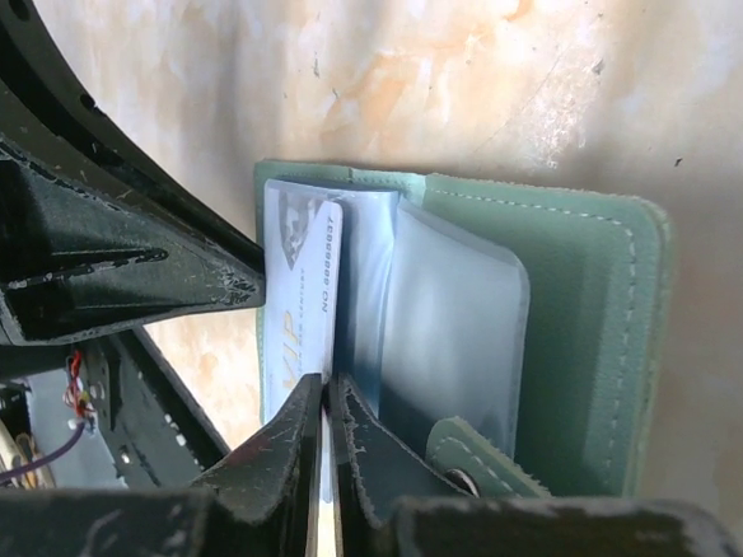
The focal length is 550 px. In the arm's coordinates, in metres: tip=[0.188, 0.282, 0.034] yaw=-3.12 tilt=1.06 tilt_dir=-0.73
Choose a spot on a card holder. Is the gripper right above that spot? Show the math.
Card holder: at (589, 240)
Going straight down, the gripper lands at: (385, 369)
Gap right in the picture ≈ 0.061 m
Gap up in the picture ≈ 0.044 m
Picture right, in the arm's axes = (cos(yaw), sin(yaw)) = (cos(-3.12), sin(-3.12)) = (-1.000, -0.022)
Picture up, in the arm's axes = (-sin(yaw), cos(yaw)) = (0.022, -1.000)
Move = gap right * picture right + gap up * picture up = 0.061 * (-1.000, -0.022) + 0.044 * (0.022, -1.000) = (-0.060, -0.045) m
Target = tip + move = (0.188, 0.282) + (-0.060, -0.045) = (0.128, 0.237) m
Length of the move = sqrt((-0.060)^2 + (-0.045)^2) = 0.075 m
Lined up (within 0.02 m)? 0.075 >= 0.02, so no
